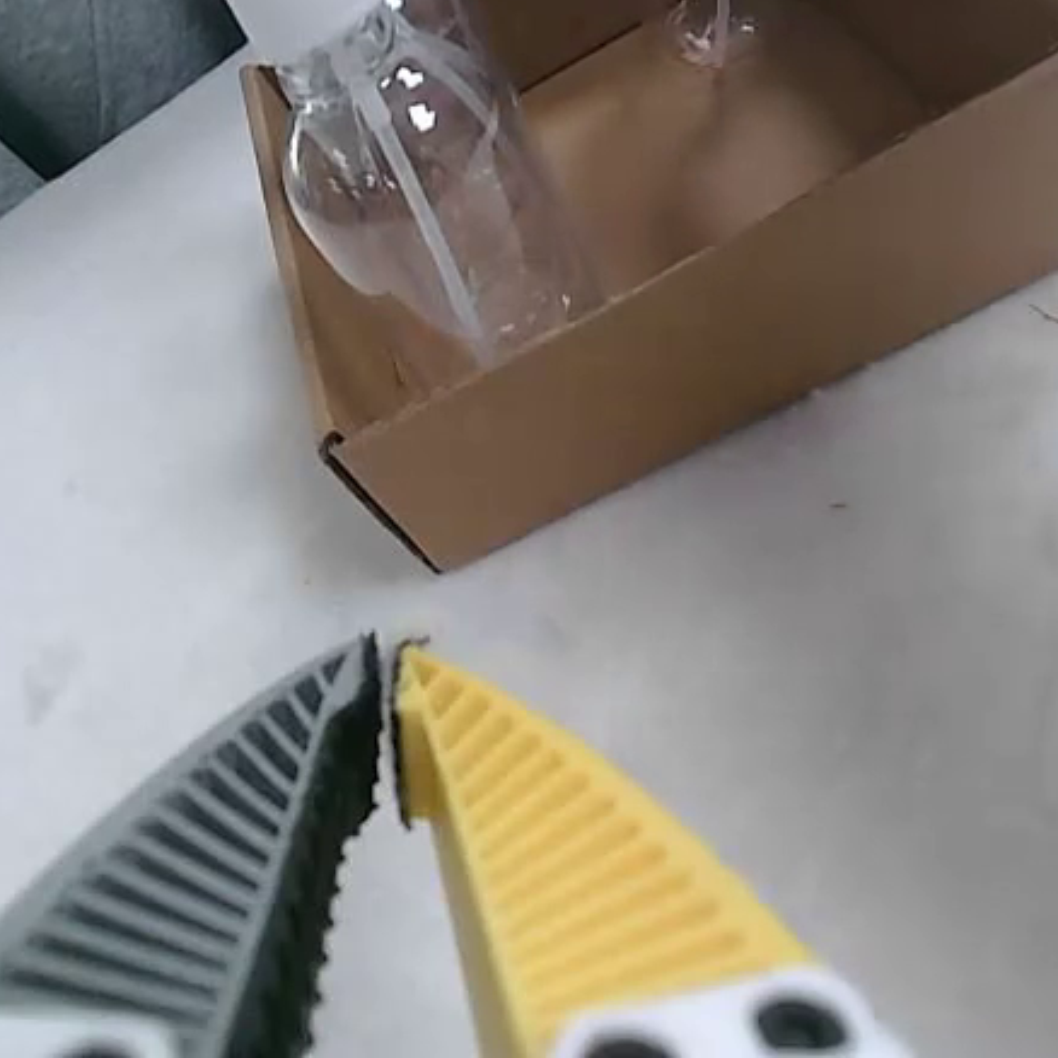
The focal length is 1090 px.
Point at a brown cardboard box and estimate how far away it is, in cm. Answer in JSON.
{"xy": [897, 158], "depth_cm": 20.6}
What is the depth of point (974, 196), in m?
0.218
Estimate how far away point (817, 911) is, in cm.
17.5
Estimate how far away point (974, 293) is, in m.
0.237
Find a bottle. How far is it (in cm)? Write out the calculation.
Location: (414, 177)
Edges: (285, 155), (487, 68)
Size in pixels = sqrt((487 - 285)**2 + (155 - 68)**2) = 220 px
Real size ~ 4.1 cm
Distance from the camera = focal length * real size / size in pixels = 1090 * 4.1 / 220 = 20.3 cm
